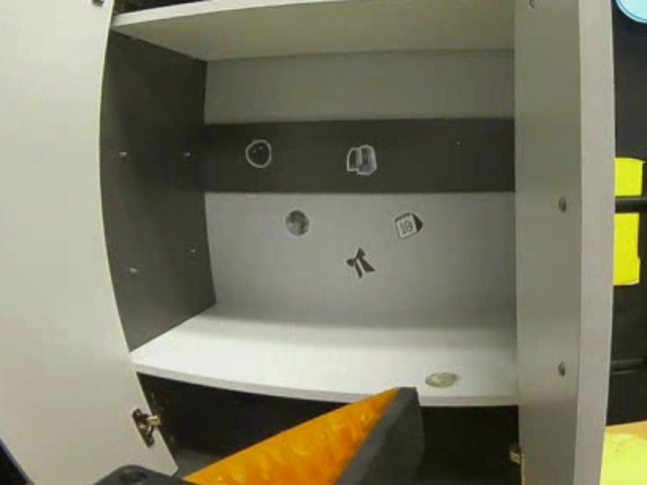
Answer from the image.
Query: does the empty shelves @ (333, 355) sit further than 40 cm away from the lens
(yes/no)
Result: Yes.
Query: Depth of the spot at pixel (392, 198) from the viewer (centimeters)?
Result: ~77.2 cm.
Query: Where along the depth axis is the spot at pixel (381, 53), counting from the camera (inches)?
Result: ~28.7 in.
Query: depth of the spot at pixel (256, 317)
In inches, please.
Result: ~31.7 in.
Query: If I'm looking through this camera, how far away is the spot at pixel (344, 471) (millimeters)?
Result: ~115 mm.
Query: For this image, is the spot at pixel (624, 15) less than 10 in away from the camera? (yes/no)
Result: No.
